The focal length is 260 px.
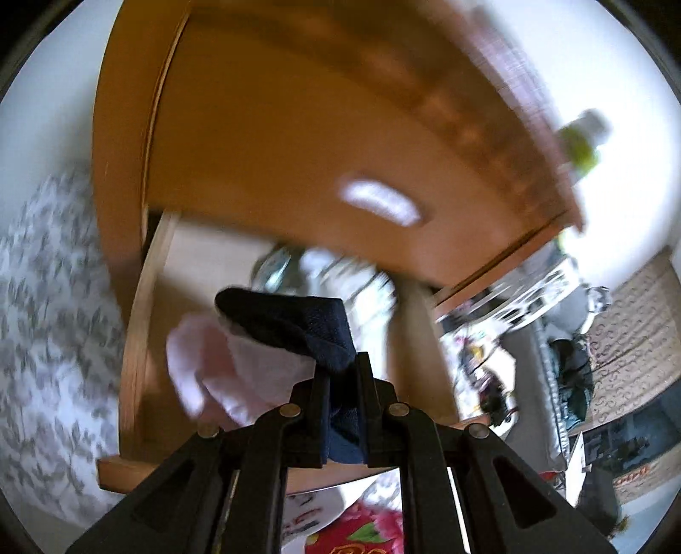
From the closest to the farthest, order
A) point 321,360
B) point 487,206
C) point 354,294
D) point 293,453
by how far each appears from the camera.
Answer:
1. point 293,453
2. point 321,360
3. point 487,206
4. point 354,294

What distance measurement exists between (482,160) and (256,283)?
267 millimetres

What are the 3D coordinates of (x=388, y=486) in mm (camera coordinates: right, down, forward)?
(100, 394, 416)

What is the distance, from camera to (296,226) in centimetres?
21.4

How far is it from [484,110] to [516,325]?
1019 millimetres

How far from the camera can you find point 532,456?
68.6cm

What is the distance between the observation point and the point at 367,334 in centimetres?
34.1

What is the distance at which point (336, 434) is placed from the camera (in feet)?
0.366

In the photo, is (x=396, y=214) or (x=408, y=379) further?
(x=408, y=379)

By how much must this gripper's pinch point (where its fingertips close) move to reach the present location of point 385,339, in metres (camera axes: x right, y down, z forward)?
(0.067, 0.034, 0.243)

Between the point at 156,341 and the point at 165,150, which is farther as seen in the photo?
the point at 156,341

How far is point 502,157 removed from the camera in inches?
6.44

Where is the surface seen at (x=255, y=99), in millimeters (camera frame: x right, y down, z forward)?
(-48, -110, 115)

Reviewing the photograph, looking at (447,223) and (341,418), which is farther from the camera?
(447,223)

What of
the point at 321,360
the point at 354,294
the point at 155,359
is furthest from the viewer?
the point at 354,294

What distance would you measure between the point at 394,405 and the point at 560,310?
4.986 feet

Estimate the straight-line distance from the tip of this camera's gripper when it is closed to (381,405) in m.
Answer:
0.049

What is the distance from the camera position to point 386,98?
0.125m

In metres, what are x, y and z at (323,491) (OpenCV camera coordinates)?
(-0.018, 0.229, 0.236)

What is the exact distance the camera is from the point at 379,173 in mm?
178

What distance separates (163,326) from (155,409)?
0.082 metres

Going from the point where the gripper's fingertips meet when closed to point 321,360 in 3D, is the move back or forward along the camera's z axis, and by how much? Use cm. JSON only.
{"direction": "back", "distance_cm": 2.2}

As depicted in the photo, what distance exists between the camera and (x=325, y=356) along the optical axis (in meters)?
0.110

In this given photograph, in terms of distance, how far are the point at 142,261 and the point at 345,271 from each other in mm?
242

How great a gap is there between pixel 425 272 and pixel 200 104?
0.289m

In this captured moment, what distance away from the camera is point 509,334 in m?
0.941

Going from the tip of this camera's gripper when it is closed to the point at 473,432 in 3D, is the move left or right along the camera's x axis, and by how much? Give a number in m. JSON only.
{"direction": "right", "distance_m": 0.042}
